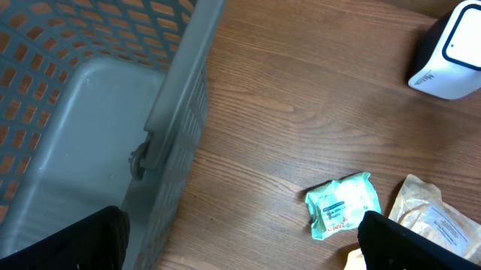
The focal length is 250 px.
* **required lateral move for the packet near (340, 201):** Right
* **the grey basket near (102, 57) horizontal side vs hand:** Left
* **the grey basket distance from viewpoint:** 39.8cm
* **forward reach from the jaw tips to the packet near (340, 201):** 21.5cm
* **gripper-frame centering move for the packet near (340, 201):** 14.9cm to the right, 17.8cm down
